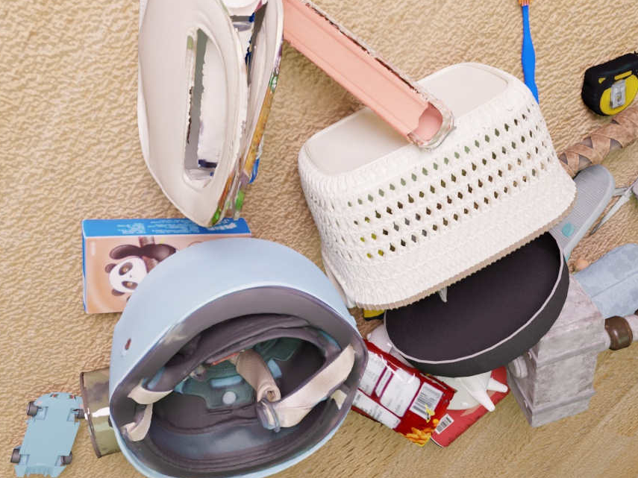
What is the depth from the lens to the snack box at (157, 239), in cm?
66.0
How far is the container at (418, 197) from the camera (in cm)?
63.5
